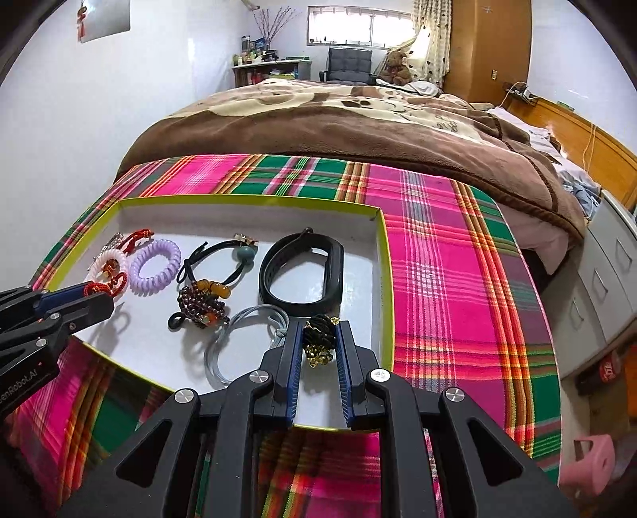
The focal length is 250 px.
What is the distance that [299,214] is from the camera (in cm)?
19.0

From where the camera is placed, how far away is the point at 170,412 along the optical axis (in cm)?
5.6

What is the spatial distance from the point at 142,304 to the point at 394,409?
0.595 feet

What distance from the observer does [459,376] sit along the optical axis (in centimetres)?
12.1

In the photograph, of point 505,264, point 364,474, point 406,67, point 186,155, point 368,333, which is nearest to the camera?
point 364,474

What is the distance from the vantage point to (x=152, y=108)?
3.797 feet

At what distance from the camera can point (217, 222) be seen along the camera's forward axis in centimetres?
20.4

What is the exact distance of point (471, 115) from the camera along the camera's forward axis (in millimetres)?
849

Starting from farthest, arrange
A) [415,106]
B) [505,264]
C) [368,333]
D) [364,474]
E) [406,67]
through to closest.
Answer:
1. [406,67]
2. [415,106]
3. [505,264]
4. [368,333]
5. [364,474]

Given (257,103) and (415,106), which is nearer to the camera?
(257,103)

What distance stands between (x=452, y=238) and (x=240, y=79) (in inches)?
111.37

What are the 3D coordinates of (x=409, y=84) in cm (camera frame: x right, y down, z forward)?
(92.4, -181.2, 179.7)

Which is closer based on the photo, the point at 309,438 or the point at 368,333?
the point at 309,438

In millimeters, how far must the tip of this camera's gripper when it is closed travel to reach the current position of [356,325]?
30

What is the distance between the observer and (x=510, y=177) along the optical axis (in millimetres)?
493

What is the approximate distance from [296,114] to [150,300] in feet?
2.304

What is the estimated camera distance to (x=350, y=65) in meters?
1.888

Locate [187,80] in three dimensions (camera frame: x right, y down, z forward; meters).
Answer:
(-1.057, -1.533, 1.358)

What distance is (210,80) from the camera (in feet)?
5.298

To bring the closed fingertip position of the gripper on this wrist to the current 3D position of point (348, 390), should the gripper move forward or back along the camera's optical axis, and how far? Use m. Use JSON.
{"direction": "back", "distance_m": 0.054}

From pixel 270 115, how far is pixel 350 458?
2.598 feet

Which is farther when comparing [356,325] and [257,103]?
[257,103]

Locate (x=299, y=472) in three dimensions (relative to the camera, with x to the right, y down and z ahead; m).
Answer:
(-0.009, 0.102, 0.090)

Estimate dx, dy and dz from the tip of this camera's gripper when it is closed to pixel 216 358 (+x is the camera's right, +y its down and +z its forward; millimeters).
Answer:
(-60, 17, 0)

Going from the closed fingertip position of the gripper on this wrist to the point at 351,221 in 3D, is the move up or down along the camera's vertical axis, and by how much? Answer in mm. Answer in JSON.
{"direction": "up", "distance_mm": 72}

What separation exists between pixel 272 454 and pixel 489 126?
4.418 feet

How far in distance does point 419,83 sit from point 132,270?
9.052 feet
